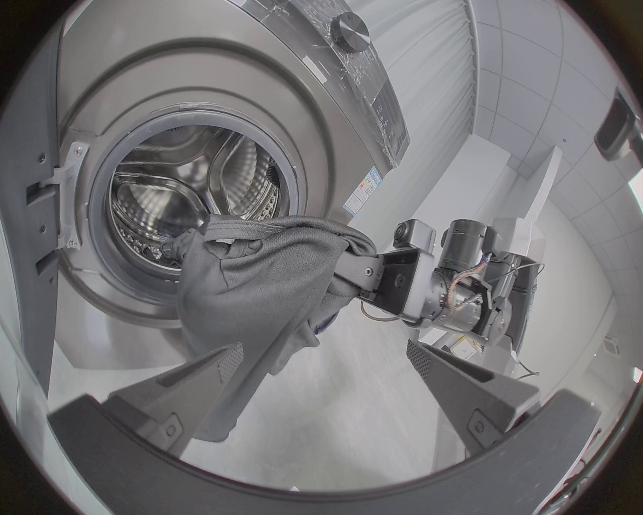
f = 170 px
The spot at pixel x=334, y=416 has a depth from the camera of 21in.
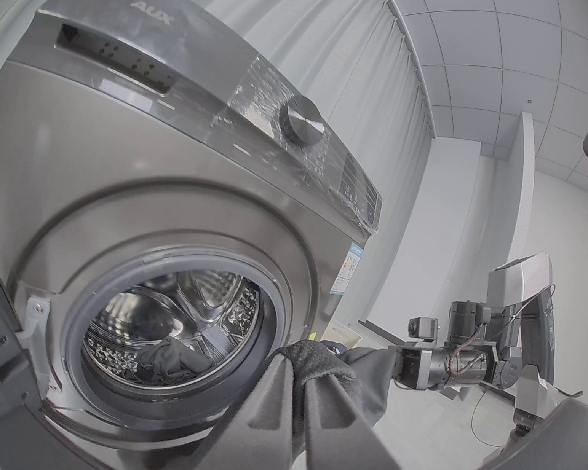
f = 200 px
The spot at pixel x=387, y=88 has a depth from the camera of 50in.
